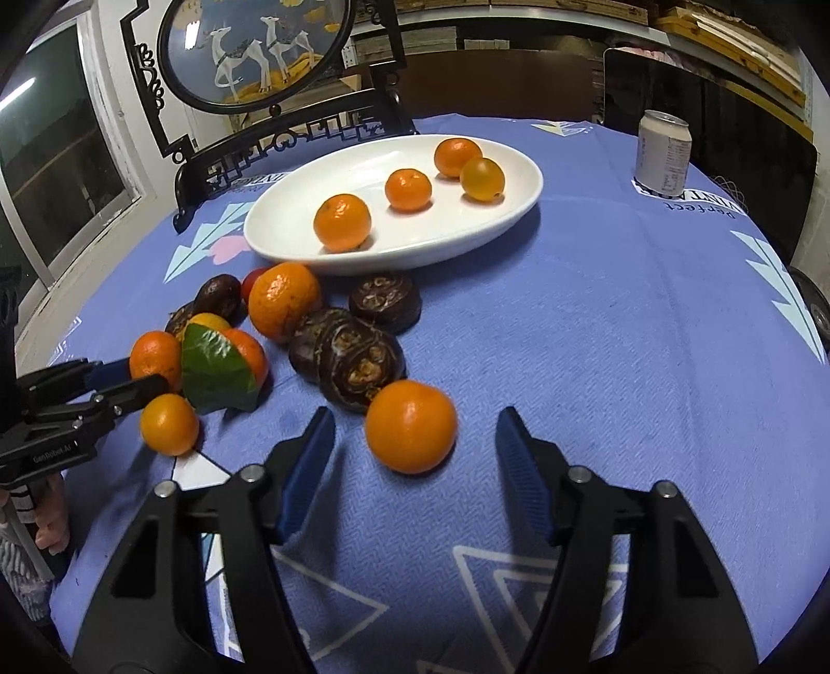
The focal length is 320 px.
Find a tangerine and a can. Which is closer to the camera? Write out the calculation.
Tangerine: at (410, 426), depth ≈ 10.9 cm
Can: at (664, 165), depth ≈ 22.1 cm
Depths: 10.9 < 22.1
Closer to the camera: tangerine
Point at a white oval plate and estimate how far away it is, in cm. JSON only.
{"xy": [430, 244], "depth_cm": 16.3}
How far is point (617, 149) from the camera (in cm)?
33.8
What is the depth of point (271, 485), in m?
0.070
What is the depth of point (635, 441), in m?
0.111
